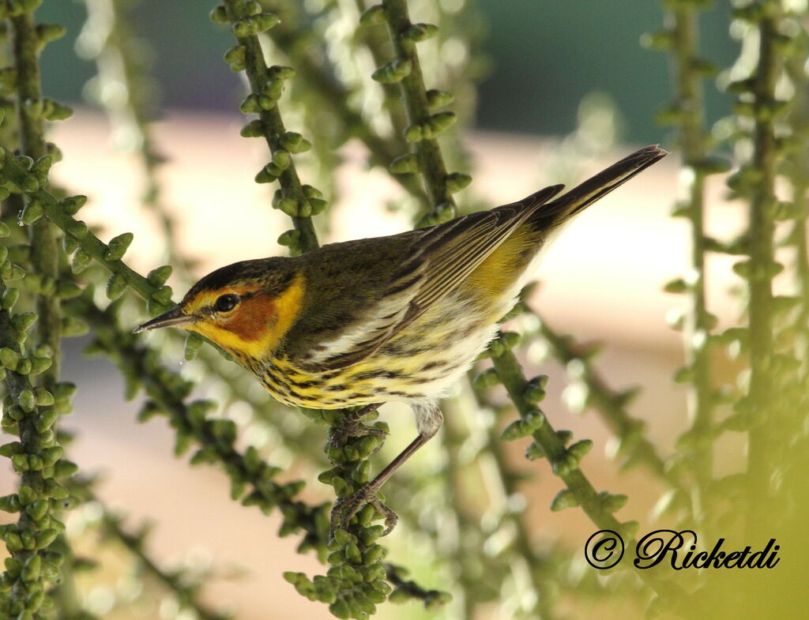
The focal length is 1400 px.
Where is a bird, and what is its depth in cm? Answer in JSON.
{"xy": [385, 311], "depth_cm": 31.0}
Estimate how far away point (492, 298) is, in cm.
32.9
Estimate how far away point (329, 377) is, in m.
0.30
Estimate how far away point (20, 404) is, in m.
0.23
